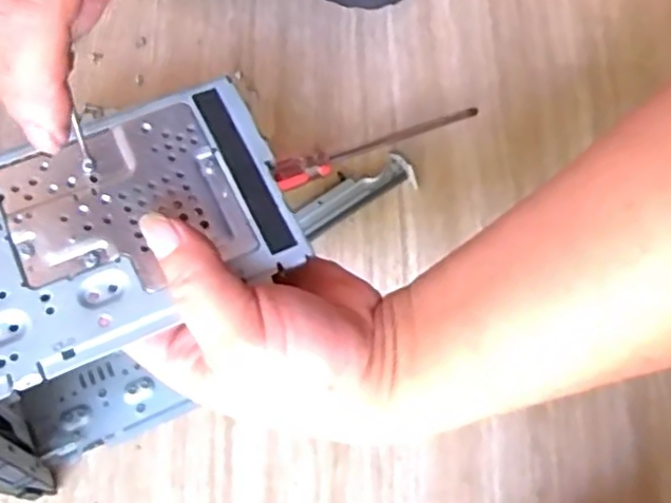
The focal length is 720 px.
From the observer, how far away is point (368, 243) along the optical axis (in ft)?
1.63

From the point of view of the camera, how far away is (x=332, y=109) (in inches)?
20.84

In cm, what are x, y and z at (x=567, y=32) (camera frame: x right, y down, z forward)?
(16.9, -16.5, 56.3)

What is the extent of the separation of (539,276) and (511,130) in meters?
0.30

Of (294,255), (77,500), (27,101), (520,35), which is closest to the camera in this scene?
(27,101)

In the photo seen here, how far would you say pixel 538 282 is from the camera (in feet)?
0.84

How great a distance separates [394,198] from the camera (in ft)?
1.66

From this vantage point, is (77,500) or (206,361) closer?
(206,361)

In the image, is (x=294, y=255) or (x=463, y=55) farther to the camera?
(x=463, y=55)

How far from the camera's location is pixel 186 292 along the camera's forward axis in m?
0.27

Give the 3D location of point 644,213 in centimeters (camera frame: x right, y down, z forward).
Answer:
(9.2, -1.2, 23.7)

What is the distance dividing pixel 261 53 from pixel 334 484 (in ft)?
1.01

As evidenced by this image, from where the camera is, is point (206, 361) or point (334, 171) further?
point (334, 171)

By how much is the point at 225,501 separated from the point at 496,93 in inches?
13.27

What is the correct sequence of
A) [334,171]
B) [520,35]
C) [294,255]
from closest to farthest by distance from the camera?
[294,255], [334,171], [520,35]

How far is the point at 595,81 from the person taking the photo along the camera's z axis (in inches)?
21.66

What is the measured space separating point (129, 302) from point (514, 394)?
14.5 cm

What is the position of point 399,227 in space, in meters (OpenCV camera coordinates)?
(0.040, -0.017, 0.500)

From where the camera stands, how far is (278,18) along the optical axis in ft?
1.80

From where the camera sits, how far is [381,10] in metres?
0.56

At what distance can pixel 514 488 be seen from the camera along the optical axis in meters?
0.46

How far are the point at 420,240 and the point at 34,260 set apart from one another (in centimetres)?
28.3
